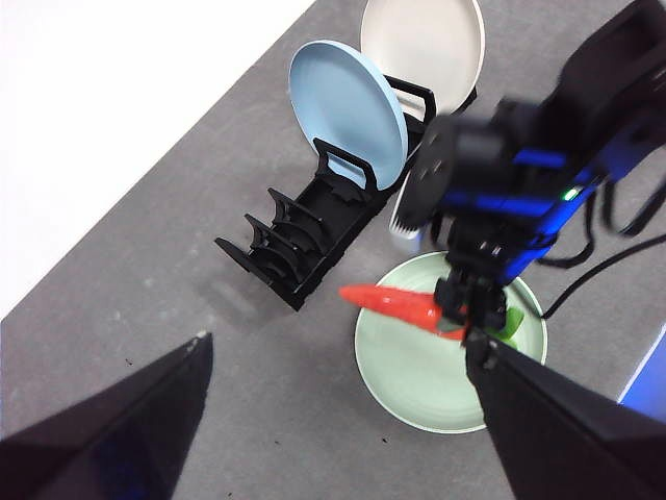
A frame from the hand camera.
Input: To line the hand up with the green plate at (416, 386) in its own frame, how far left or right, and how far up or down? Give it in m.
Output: right by 0.082 metres, then down by 0.247 metres
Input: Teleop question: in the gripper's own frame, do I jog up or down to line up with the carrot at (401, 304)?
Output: down
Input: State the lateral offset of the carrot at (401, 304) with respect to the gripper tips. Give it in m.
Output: right by 0.054 metres
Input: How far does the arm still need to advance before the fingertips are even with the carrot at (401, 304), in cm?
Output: 26.2 centimetres
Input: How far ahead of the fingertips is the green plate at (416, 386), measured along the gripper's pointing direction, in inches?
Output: 12.4 inches
